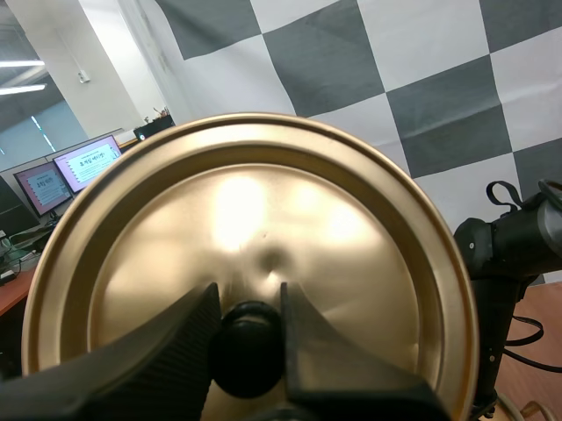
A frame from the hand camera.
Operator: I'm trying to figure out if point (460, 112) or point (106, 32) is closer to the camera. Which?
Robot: Should be point (460, 112).
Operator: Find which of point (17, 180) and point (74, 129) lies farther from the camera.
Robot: Point (74, 129) lies farther out.
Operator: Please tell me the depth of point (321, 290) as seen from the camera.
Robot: The depth is 14.5 cm.
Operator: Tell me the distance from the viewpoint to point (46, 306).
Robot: It's roughly 13.8 cm from the lens.
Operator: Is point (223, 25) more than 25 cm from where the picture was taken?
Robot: Yes
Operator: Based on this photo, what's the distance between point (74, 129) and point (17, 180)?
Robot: Around 237.7 cm, point to point.
